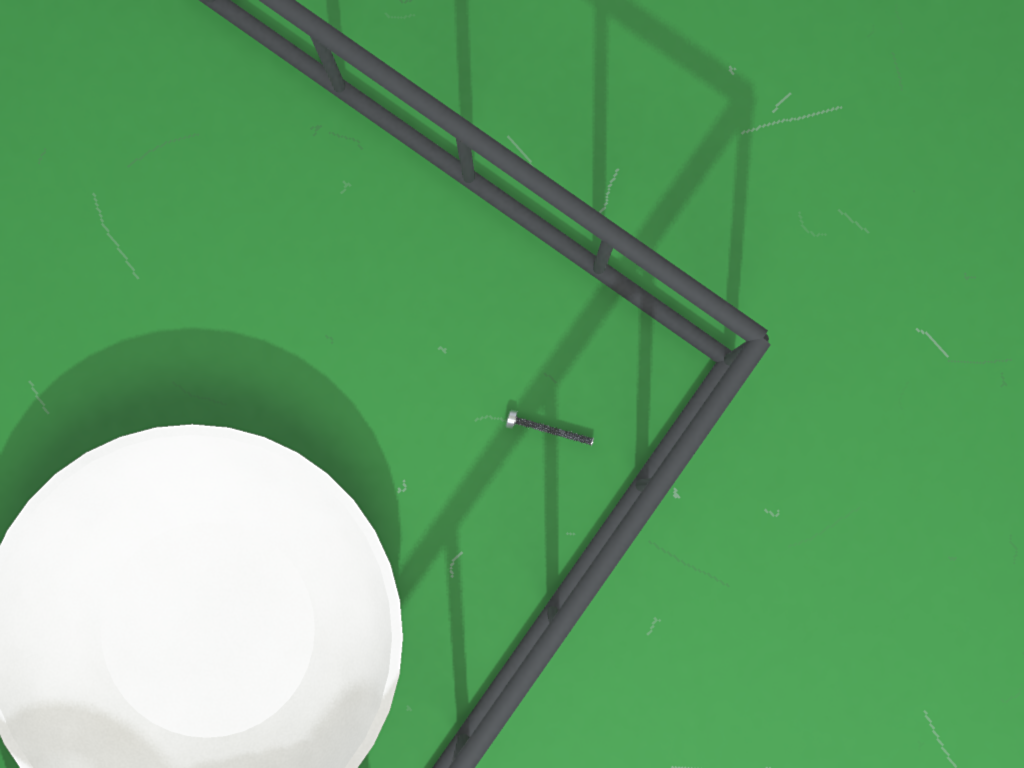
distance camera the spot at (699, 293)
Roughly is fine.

520 mm

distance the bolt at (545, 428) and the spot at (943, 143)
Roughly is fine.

152 mm

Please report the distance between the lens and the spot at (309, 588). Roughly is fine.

599 mm

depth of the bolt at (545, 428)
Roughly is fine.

602 mm

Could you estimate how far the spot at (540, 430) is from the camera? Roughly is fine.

603 mm

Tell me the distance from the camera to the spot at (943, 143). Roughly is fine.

611 mm

